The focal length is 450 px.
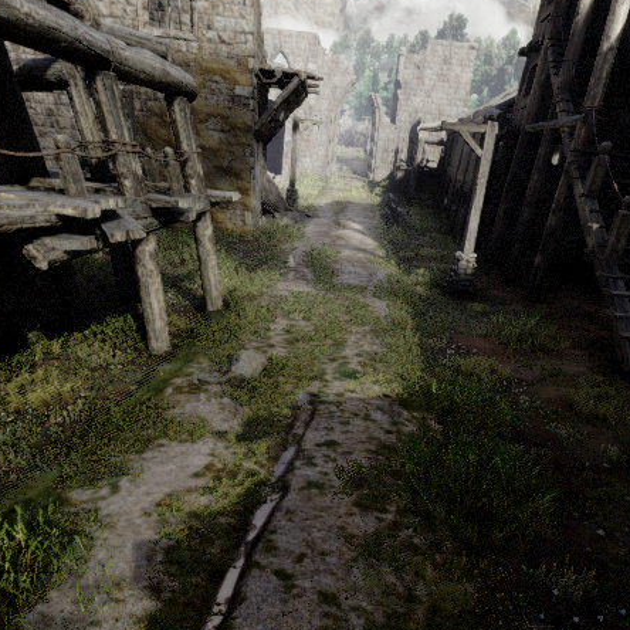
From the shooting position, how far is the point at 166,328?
8.88m

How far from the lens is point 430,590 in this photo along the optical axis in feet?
12.0

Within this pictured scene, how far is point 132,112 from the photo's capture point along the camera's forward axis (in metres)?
17.5

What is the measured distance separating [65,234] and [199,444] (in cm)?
333

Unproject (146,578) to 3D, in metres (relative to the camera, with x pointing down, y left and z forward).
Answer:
(2.23, 1.41, 3.71)

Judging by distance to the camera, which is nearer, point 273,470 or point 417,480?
point 417,480

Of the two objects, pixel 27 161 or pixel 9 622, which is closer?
pixel 9 622

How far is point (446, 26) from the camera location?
3089 inches

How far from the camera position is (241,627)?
3315 millimetres

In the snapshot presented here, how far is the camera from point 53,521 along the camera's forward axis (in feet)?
13.8

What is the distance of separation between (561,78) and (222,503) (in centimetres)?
1560

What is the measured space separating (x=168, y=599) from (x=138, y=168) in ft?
22.2

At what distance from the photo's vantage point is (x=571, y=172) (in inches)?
491

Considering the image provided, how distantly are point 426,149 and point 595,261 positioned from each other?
3409 centimetres

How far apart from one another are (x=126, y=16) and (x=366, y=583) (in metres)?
20.6

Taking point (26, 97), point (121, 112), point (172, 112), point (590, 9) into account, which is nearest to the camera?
point (121, 112)

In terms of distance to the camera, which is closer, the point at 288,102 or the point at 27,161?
the point at 27,161

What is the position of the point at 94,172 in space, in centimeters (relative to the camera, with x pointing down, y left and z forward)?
(-308, 485, 1087)

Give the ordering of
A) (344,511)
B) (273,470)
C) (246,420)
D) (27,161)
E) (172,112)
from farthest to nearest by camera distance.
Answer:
(172,112), (27,161), (246,420), (273,470), (344,511)

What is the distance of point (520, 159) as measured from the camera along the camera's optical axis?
55.4ft

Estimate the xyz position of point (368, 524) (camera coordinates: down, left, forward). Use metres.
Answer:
(2.14, -0.55, 4.39)

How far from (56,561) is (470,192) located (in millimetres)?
22208

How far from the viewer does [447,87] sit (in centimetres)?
4017
